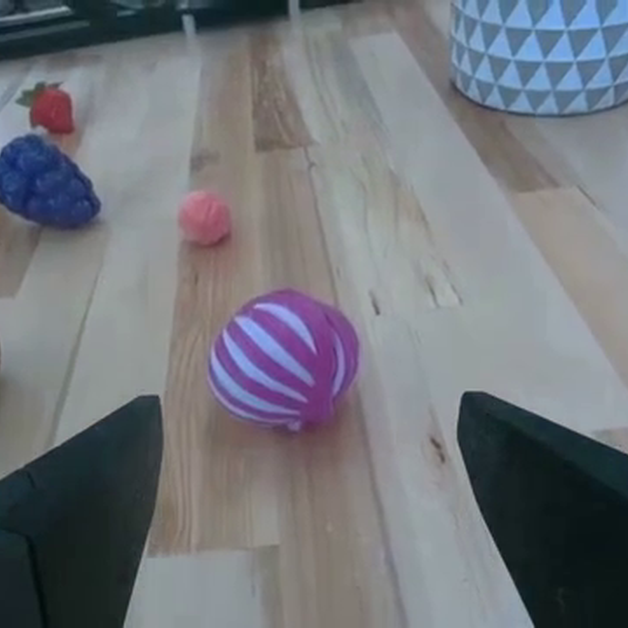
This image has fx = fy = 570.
**which closer to fingertip, the white patterned pot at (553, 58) or the striped pink ball**
the striped pink ball

